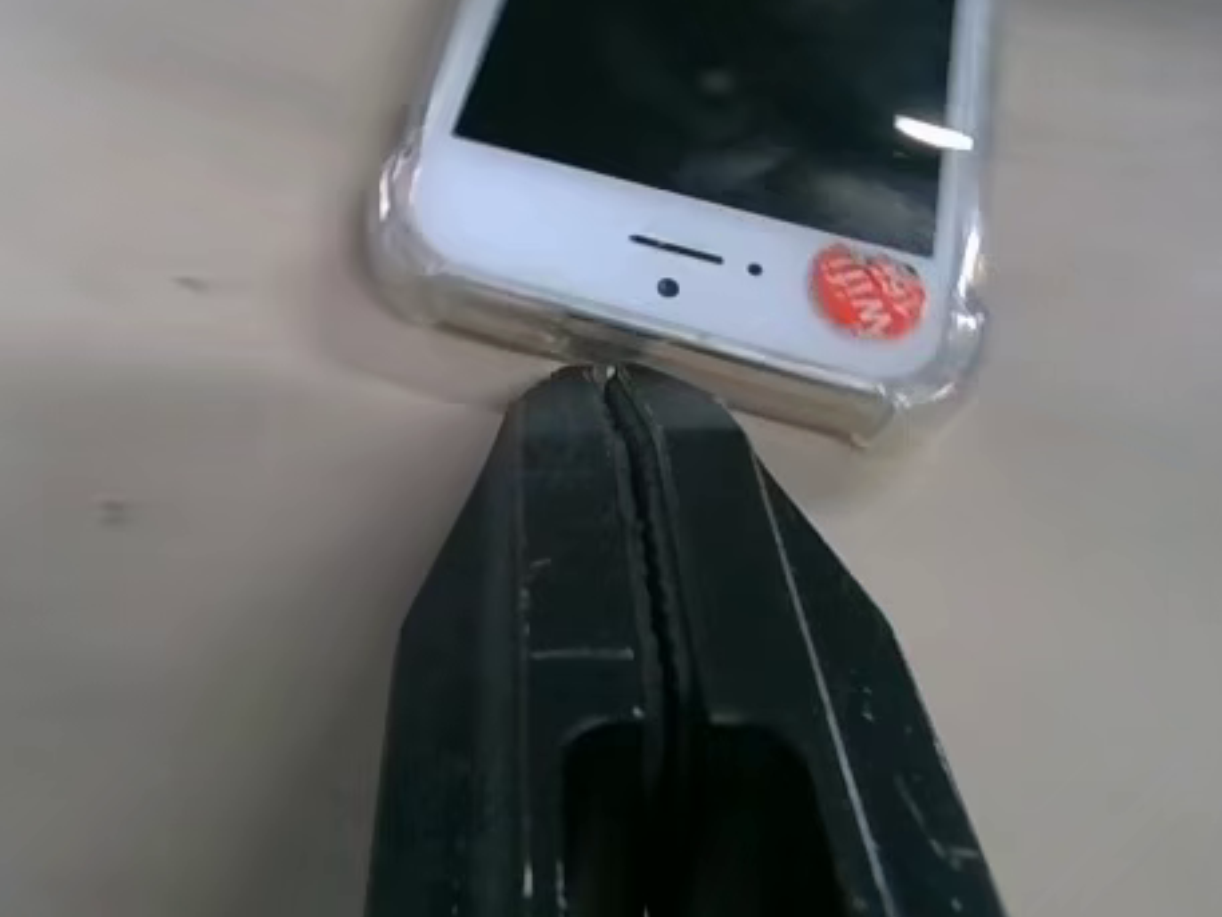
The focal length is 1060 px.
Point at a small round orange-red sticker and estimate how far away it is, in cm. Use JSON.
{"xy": [867, 295], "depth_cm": 10.1}
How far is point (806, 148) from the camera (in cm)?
10.8
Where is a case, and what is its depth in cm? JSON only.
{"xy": [867, 413], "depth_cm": 9.8}
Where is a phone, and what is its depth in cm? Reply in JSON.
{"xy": [696, 148], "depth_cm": 10.7}
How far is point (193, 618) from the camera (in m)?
0.088
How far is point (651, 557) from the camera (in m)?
0.067
